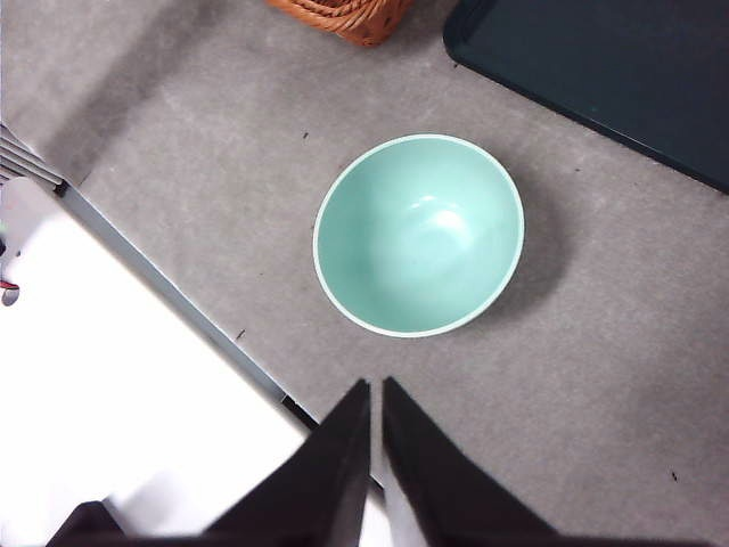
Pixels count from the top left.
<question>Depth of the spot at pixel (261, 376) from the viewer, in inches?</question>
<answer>13.9 inches</answer>
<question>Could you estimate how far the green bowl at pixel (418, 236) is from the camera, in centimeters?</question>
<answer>34.0 centimeters</answer>
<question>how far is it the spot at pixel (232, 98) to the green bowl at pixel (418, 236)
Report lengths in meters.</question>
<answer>0.209 meters</answer>
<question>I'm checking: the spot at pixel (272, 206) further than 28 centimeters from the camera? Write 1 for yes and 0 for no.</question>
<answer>1</answer>
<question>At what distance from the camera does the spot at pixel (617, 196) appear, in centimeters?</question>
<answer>31.1 centimeters</answer>
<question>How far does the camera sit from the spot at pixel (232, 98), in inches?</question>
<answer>16.8 inches</answer>
